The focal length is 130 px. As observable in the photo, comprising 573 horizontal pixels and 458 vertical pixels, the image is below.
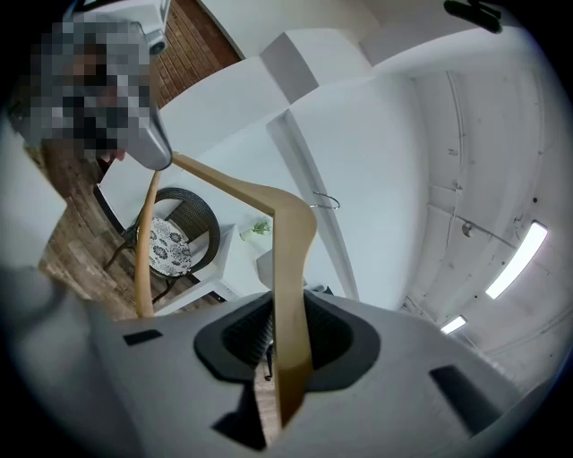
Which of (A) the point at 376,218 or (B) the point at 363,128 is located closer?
(B) the point at 363,128

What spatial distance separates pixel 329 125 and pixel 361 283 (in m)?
1.939

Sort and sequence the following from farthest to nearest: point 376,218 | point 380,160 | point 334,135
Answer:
point 376,218, point 380,160, point 334,135

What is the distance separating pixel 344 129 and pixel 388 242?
1.472 meters

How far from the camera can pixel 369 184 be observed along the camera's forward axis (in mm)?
1063

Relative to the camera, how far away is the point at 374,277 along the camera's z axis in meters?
1.797

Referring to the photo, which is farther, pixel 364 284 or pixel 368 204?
pixel 364 284

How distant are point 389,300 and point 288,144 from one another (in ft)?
13.159

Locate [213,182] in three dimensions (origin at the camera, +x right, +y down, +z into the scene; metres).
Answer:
(-0.095, -0.057, 0.156)

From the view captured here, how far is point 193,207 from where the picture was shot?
0.826 meters

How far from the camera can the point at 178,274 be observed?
0.634 meters

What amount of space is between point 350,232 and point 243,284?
1.044 m

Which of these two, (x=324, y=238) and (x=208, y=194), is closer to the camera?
(x=208, y=194)

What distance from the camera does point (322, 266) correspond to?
1.557m

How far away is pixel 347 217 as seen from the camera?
114.0cm

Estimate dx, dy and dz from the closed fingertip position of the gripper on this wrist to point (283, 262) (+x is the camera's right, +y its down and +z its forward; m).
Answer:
(0.003, -0.024, 0.001)

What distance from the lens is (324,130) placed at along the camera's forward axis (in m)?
0.779

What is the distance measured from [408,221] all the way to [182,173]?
2513mm

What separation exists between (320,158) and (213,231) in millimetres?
926

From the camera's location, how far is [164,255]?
2.053 feet

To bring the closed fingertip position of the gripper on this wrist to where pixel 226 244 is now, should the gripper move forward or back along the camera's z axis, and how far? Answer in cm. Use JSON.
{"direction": "forward", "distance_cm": 68.1}

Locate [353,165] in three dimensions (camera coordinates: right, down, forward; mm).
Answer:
(512, -481, 943)

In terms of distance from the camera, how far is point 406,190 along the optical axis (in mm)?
1248

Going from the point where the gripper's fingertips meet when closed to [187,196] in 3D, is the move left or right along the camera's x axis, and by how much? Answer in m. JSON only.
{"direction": "left", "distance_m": 0.660}

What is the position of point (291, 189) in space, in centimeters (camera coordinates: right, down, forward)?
(3.0, -30.2, 106.7)

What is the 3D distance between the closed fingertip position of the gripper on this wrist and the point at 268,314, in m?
0.023

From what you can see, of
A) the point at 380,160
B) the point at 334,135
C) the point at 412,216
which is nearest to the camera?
the point at 334,135
